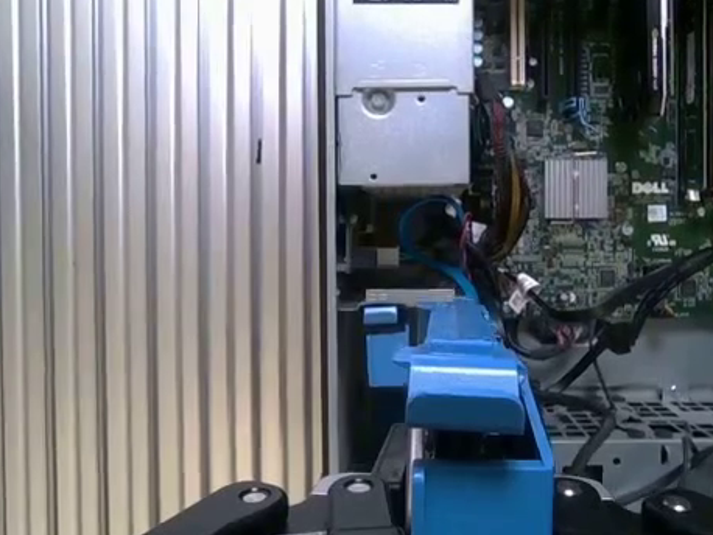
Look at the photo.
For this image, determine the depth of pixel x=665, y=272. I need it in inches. 16.3 in
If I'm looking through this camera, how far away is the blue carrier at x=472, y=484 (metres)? 0.103 m
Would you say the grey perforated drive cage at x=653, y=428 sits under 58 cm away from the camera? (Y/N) Y
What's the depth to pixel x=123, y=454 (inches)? 18.6 in
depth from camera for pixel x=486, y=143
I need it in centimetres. 39.2 cm
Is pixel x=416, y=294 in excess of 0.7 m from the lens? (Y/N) N
